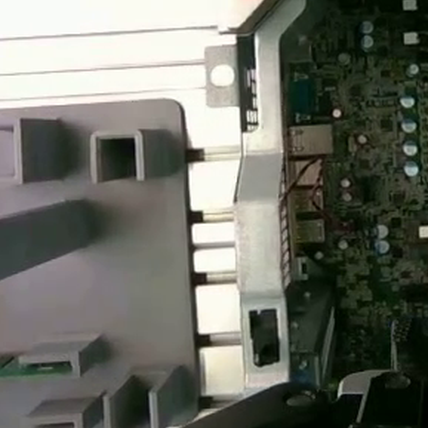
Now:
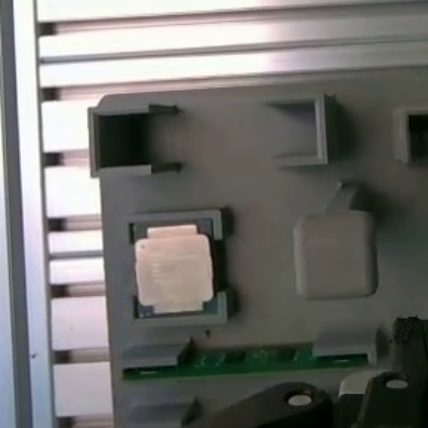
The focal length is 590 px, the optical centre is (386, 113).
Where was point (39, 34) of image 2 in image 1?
out of view
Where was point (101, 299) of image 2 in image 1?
out of view
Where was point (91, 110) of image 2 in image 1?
out of view
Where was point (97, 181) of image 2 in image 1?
out of view
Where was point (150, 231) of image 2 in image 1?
out of view
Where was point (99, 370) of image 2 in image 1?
out of view
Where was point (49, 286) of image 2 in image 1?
out of view
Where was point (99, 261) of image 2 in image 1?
out of view
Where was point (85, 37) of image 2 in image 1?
out of view
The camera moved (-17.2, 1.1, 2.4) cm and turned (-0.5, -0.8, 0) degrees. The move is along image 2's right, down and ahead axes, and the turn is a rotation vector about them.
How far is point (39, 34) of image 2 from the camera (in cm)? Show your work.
In image 1: out of view, so can't triangulate
Depth ~ 35.8 cm
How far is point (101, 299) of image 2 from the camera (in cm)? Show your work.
In image 1: out of view, so can't triangulate
Depth ~ 35.1 cm
